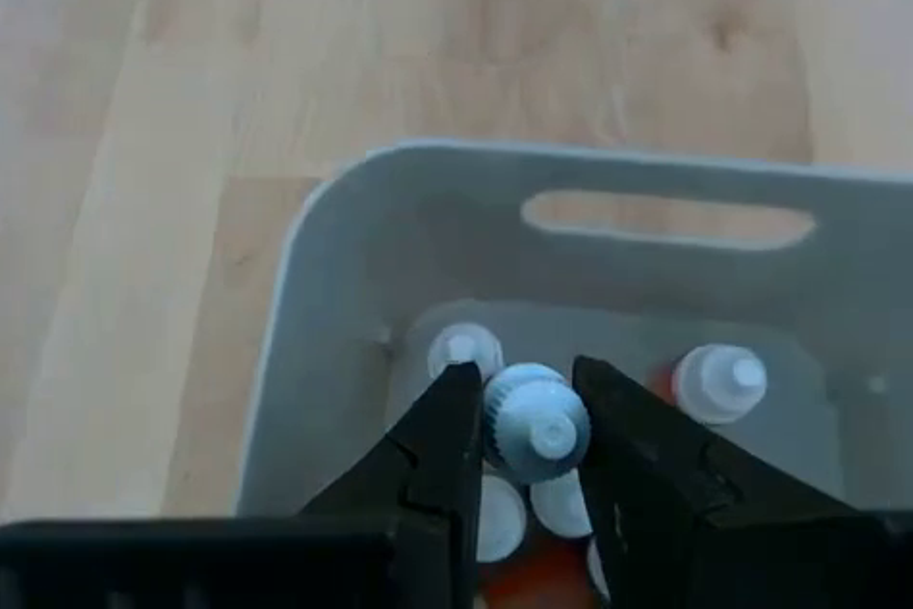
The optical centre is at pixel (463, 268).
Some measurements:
Locate the small white-capped bottle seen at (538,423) in 3D relative to the camera. Output x, y, z in centimeters, where the axes are x right, y down, z forward.
1.0, 2.1, 8.4

